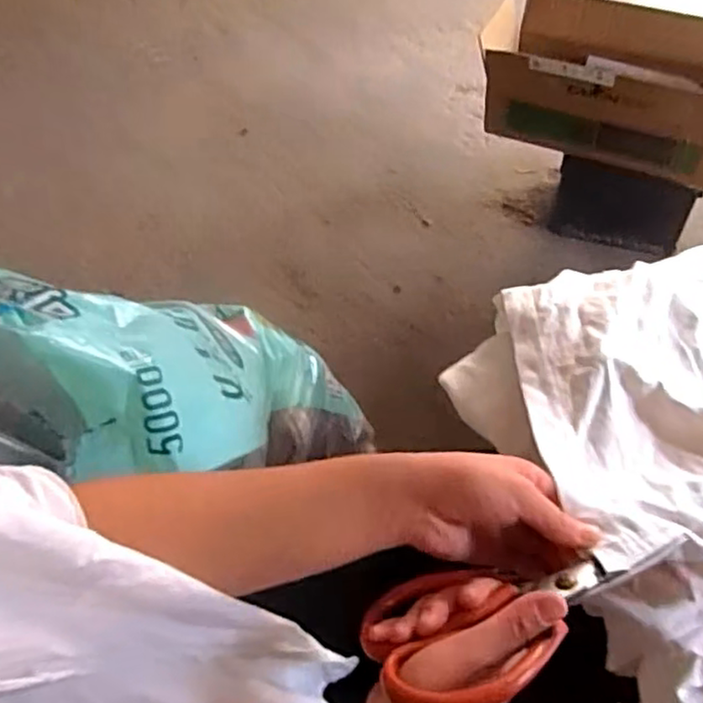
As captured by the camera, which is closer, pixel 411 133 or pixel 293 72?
pixel 411 133

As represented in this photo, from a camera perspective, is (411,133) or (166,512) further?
(411,133)

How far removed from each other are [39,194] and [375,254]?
2.475 ft

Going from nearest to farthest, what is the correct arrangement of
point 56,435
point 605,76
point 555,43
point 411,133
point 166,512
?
point 166,512 < point 56,435 < point 605,76 < point 555,43 < point 411,133

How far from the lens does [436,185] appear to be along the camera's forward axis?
1293 millimetres

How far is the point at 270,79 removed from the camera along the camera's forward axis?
1572 mm

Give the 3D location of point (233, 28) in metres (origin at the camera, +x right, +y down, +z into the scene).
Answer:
(-0.300, -0.828, 1.707)

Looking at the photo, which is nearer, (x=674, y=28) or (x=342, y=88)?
(x=674, y=28)

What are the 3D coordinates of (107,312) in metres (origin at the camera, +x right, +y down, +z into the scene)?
(-0.205, -0.034, 0.587)

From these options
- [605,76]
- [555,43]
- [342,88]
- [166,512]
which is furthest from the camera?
[342,88]

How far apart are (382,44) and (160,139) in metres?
0.58

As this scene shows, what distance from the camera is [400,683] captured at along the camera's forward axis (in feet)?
1.13

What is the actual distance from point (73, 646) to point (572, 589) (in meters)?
0.26

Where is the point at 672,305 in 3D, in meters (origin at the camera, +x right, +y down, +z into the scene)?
(0.272, -0.039, 0.545)

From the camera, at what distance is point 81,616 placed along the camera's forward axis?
331mm

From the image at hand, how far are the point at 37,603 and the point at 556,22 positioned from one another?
1.06 m

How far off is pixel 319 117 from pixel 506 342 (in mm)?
1054

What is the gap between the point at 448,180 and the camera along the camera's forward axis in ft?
4.25

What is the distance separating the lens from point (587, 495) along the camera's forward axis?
0.43 meters

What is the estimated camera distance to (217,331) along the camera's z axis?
0.74 metres

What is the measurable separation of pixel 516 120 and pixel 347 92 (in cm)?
60.4

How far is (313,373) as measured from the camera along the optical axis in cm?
90.3

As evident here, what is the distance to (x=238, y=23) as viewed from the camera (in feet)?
5.61
